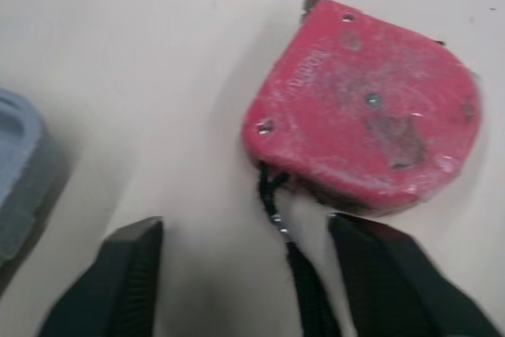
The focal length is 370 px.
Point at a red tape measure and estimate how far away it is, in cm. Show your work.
Location: (366, 109)
Opposite edges: (272, 68), (468, 156)
Apparent span = √((468 - 272)² + (156 - 68)²) = 215 px
Real span ≈ 5.5 cm
Distance = focal length · real span / apparent span = 370 · 5.5 / 215 = 9.5 cm
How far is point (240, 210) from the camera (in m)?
0.104
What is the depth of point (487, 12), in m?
0.124
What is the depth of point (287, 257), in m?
0.098
